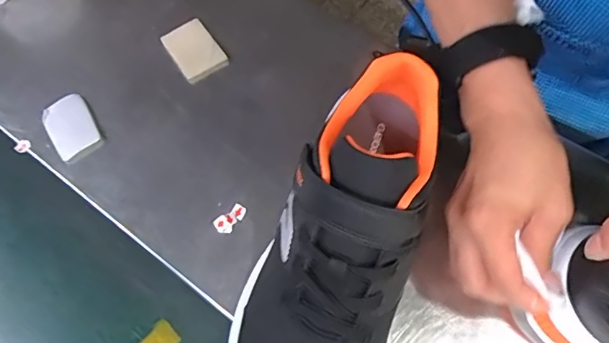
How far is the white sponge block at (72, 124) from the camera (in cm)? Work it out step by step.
Opposite edges: (57, 100), (85, 153)
Actual size ~ 5.1 cm
Size in pixels = sqrt((85 - 57)**2 + (153 - 100)**2) = 60 px
Focal length ~ 480 px
Distance from the camera = focal length * actual size / size in pixels = 480 * 5.1 / 60 = 40.8 cm
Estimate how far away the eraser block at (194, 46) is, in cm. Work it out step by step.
Opposite edges: (179, 26), (210, 74)
Actual size ~ 5.2 cm
Size in pixels = sqrt((210 - 179)**2 + (74 - 26)**2) = 57 px
Distance from the camera = focal length * actual size / size in pixels = 480 * 5.2 / 57 = 43.8 cm
